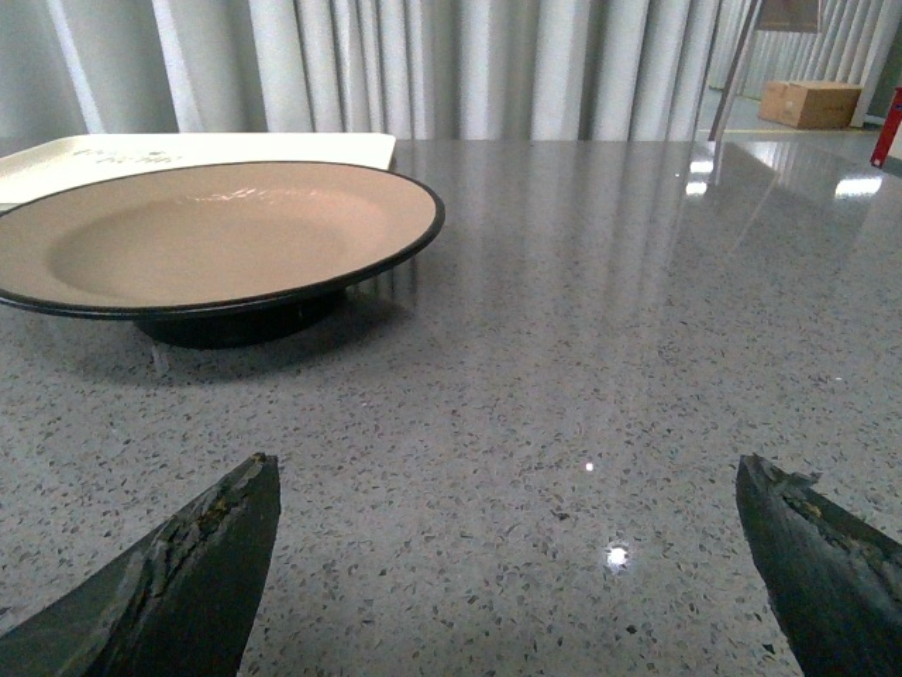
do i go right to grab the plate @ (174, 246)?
No.
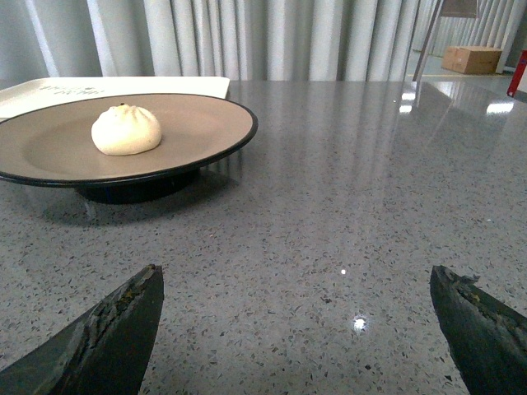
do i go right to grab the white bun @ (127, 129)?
No.
